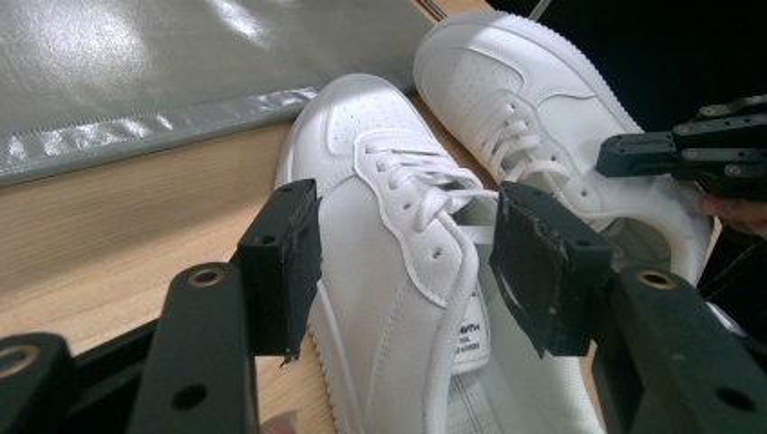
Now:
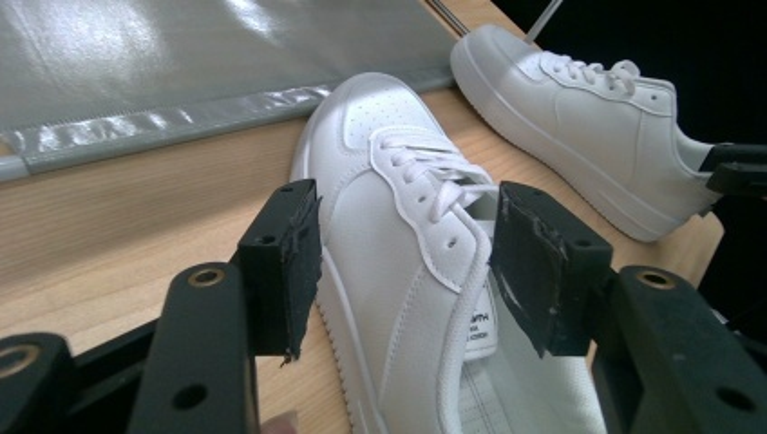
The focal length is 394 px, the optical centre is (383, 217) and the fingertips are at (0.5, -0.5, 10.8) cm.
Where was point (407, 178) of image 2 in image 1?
[392, 183]
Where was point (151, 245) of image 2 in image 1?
[127, 258]
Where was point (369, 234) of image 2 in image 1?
[352, 243]
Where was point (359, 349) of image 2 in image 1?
[344, 365]
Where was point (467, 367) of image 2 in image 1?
[459, 380]
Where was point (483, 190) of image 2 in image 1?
[472, 195]
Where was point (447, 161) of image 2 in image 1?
[435, 165]
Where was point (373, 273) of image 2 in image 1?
[357, 285]
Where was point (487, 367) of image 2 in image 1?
[480, 378]
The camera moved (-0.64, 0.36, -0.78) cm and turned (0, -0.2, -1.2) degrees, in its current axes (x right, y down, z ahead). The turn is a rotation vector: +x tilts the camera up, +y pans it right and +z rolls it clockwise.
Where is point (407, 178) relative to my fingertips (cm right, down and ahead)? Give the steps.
In image 1: (392, 183)
Lens distortion: small
Without the rotation = (392, 183) rotated by (0, 0.2, 1.2) degrees = (394, 183)
Parallax in x = 394 - 407 = -13 px
Pixels from centre = 394 - 383 = 11 px
Depth = (focal length × move right - pixels from centre × move ahead) / parallax = (394 × (-0.64) - 11 × (-0.78)) / (-13) = (-252.16 - (-8.58)) / (-13) = -243.58 / (-13) = 18.7 cm
Right of the camera = (x - centre x) × depth / focal length = (407 - 383) × 18.7 / 394 = 1.1 cm
Down from the camera = (y - centre y) × depth / focal length = (178 - 217) × 18.7 / 394 = -1.9 cm
From the fingertips = (right, down, depth) - fingertips = (1.1, -1.9, 18.7) - (0.5, -0.5, 10.8) = (0.6, -1.4, 7.9) cm
If I closed now, would that point be between the fingertips? no
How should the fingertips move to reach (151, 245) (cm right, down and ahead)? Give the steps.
In image 1: (127, 258)
Lens distortion: small
Without the rotation = (127, 258) rotated by (0, 0.2, 1.2) degrees = (128, 253)
Parallax in x = 128 - 151 = -23 px
Pixels from centre = 128 - 383 = -255 px
Depth = (focal length × move right - pixels from centre × move ahead) / parallax = (394 × (-0.64) - (-255) × (-0.78)) / (-23) = (-252.16 - 198.9) / (-23) = -451.06 / (-23) = 19.6 cm
Right of the camera ≈ -11.7 cm
Down from the camera ≈ 1.4 cm
From the fingertips = (right, down, depth) - fingertips = (-11.7, 1.4, 19.6) - (0.5, -0.5, 10.8) = (-12.2, 1.9, 8.8) cm
If I closed now, would that point be between the fingertips? no
